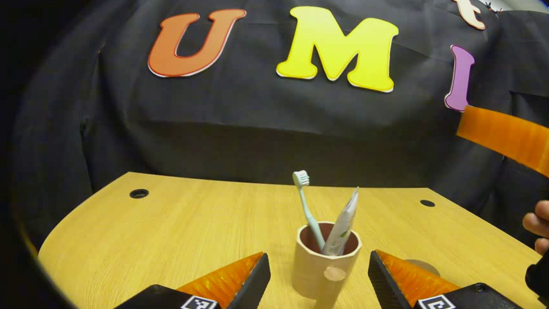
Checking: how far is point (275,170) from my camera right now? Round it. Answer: 53 cm.
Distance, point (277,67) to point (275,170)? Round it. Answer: 30 cm.
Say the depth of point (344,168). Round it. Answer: 54 cm.
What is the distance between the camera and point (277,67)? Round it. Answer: 47 cm.
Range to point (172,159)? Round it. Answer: 50 cm.
